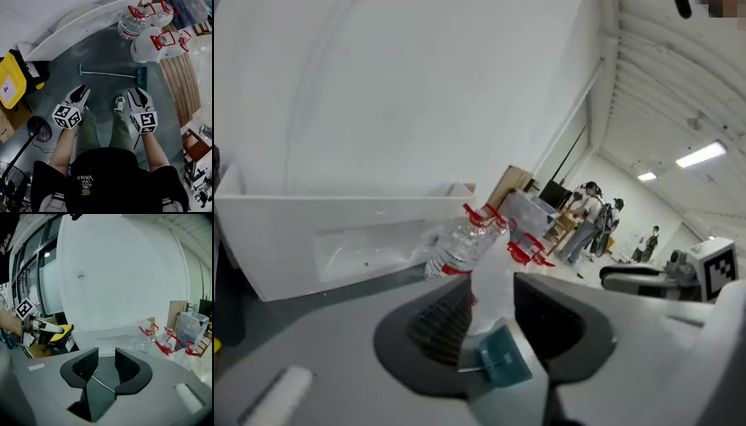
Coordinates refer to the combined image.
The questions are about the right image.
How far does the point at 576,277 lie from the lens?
224.0 centimetres

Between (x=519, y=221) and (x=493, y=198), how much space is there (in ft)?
1.007

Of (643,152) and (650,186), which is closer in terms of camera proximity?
(643,152)

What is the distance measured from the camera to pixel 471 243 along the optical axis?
758mm

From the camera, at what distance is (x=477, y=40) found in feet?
1.512

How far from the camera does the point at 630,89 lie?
4.307ft

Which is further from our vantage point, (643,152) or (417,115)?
(643,152)

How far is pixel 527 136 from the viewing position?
119.2 centimetres

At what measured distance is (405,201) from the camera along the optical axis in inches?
21.75

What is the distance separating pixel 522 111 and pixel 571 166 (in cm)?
322.3

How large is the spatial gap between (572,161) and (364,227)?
3958 mm

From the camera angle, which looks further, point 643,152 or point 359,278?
point 643,152

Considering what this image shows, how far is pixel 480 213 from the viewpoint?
2.338 ft

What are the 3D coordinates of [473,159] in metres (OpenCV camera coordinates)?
(-0.039, -0.318, 0.963)

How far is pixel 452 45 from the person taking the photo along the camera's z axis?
433 millimetres

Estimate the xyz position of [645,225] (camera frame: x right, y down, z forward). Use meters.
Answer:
(4.272, 0.457, 3.233)

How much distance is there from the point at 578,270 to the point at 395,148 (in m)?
2.923
